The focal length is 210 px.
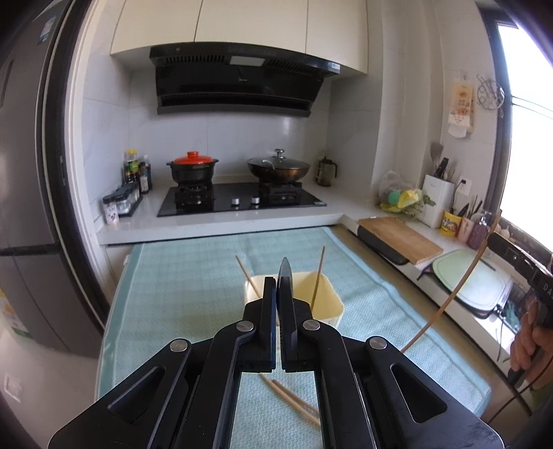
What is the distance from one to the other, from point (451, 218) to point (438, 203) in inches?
4.06

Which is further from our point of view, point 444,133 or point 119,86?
point 444,133

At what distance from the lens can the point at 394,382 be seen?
47 mm

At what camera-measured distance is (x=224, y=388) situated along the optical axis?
49 millimetres

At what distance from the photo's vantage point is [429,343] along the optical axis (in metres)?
0.372

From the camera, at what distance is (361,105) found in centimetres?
98.5

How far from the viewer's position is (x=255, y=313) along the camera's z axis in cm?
9.6

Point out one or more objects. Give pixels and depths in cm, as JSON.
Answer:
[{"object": "mat", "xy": [173, 294], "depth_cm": 49.8}, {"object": "holder", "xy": [334, 304], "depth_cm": 37.2}]

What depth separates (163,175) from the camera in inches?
44.55

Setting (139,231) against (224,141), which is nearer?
(139,231)

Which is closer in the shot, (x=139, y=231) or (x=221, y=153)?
(x=139, y=231)

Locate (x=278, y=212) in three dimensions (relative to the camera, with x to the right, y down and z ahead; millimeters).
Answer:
(13, -67, 880)

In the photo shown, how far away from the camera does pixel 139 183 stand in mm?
981

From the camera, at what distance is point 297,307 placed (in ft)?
0.316

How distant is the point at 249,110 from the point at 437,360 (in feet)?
4.396

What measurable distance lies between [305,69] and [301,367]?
1.185 metres

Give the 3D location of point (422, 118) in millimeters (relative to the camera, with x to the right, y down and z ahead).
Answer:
(764, -572, 797)

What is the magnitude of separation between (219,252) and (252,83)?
876mm
